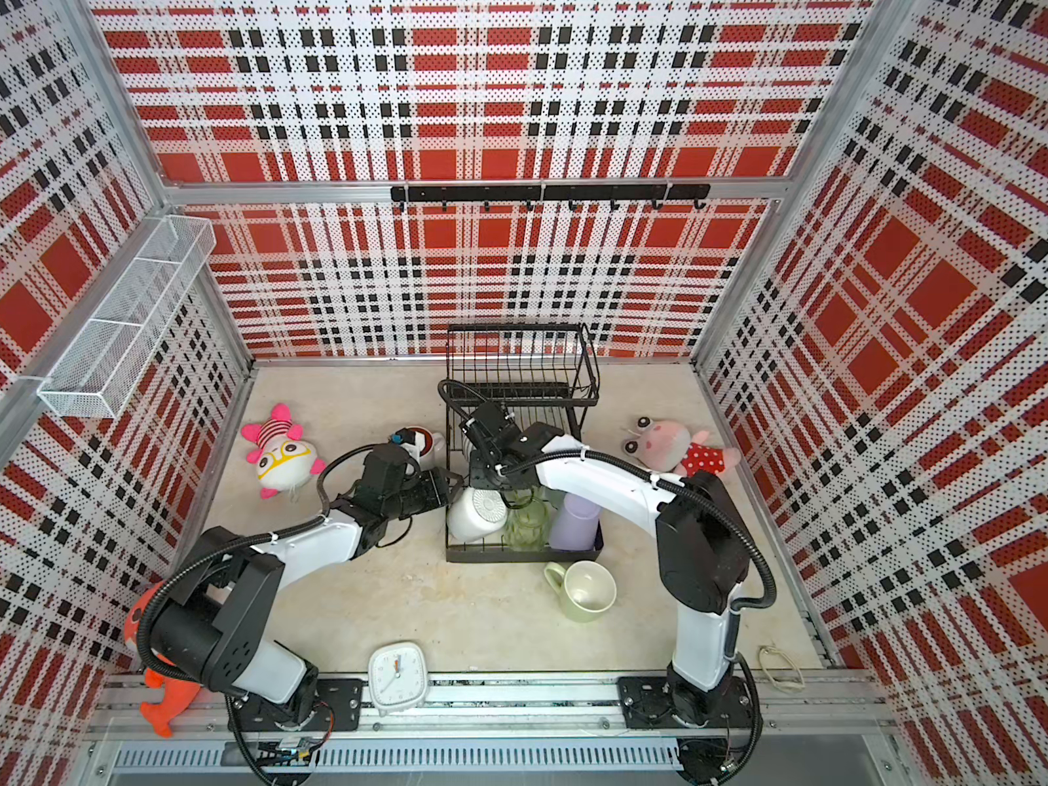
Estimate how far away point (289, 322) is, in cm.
119.5
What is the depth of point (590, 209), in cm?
96.9
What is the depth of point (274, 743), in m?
0.72
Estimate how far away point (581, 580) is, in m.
0.79
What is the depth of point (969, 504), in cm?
62.2
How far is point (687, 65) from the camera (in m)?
0.77
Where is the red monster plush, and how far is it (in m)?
(177, 695), 0.740 m
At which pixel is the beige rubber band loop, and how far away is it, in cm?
(797, 686), 73.9 cm
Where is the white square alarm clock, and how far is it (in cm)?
(399, 677), 75.3 cm
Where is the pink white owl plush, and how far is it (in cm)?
(285, 462), 95.5 cm
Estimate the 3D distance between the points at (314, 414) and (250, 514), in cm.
26.5
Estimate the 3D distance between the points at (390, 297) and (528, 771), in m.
0.95
